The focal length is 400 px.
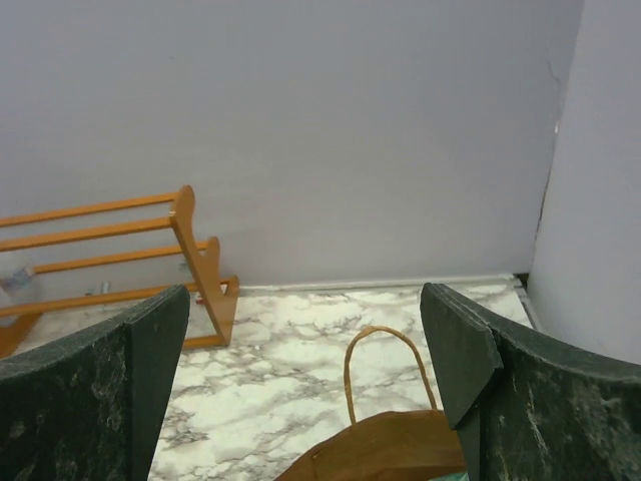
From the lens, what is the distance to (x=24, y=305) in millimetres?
695

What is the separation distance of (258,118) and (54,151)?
1.365 feet

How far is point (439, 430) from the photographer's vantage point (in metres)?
0.349

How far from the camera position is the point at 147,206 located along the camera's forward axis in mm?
684

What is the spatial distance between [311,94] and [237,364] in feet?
1.637

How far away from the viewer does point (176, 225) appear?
23.66 inches

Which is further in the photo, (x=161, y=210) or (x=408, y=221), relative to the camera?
(x=408, y=221)

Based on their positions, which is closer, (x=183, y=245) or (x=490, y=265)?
(x=183, y=245)

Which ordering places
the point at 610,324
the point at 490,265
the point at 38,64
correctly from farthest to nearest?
the point at 490,265 → the point at 38,64 → the point at 610,324

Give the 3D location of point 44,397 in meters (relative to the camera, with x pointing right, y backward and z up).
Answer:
(-0.050, -0.070, -0.028)

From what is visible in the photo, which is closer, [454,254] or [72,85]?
[72,85]

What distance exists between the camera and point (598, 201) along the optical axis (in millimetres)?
566

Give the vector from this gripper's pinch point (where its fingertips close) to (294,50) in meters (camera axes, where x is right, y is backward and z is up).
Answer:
(-0.037, -0.476, 0.324)

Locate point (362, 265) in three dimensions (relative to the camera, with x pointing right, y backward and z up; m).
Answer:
(0.086, -0.858, -0.049)

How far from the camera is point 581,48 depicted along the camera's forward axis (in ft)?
1.892

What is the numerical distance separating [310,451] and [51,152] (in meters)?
0.760

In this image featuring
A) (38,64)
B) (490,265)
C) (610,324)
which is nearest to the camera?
(610,324)

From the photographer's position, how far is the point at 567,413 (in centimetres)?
6.4

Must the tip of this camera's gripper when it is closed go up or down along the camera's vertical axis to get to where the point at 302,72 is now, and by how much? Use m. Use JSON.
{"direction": "up", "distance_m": 0.296}

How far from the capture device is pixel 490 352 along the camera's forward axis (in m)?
0.091

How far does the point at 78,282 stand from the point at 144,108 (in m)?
0.353

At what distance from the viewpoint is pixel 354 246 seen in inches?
32.74

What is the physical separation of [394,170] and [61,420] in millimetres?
699

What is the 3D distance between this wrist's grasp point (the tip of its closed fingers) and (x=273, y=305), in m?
0.717

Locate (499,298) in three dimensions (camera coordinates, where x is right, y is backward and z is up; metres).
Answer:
(0.351, -0.779, -0.110)

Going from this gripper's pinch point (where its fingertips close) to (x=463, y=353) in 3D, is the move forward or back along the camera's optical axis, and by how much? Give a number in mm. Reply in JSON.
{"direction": "back", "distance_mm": 40}

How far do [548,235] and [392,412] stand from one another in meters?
0.559
